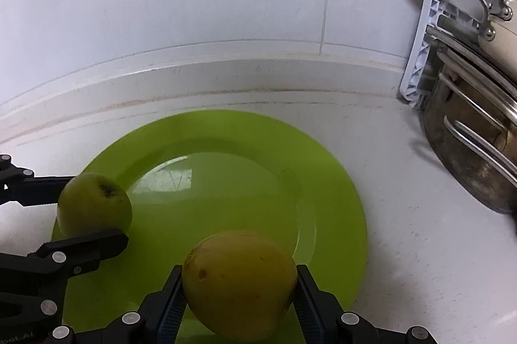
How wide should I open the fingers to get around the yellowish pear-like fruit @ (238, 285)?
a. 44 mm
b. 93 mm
a.
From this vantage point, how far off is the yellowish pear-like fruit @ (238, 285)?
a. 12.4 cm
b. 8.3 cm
b.
